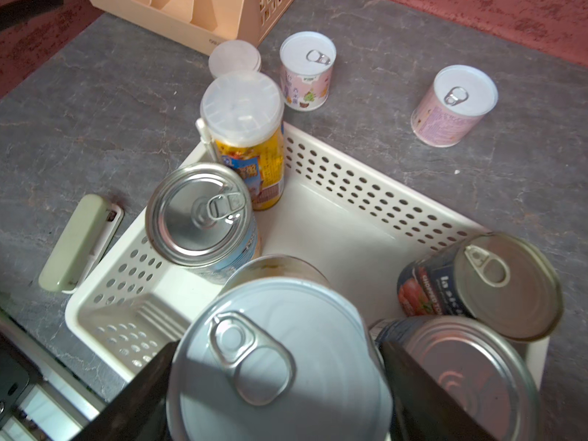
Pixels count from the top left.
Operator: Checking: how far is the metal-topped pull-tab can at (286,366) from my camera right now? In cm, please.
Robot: 8.2 centimetres.
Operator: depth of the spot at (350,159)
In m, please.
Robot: 0.253 metres.
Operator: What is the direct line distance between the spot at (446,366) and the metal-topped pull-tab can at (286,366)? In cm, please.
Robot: 14.3 centimetres.
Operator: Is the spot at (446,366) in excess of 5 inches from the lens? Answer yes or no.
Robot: Yes.
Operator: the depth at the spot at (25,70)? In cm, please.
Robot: 41.6 centimetres.
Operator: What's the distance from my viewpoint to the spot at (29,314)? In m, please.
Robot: 0.264 metres.
